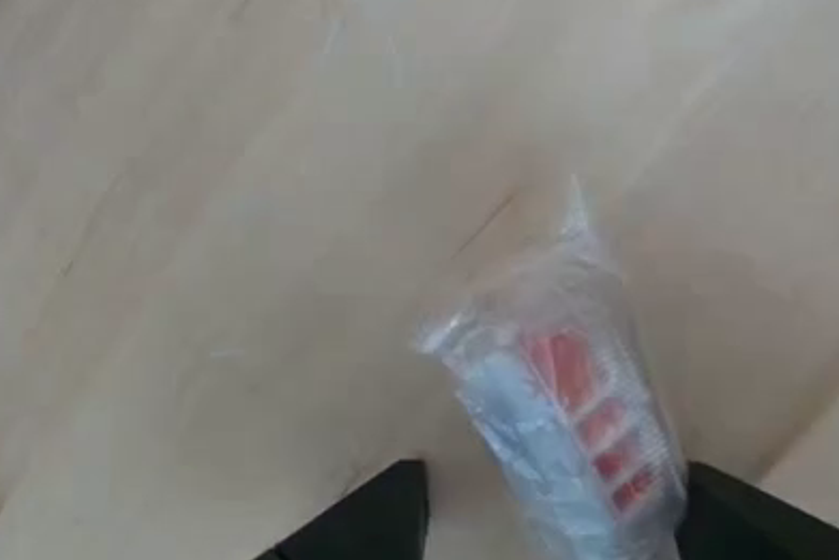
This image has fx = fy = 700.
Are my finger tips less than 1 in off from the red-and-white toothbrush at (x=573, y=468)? Yep
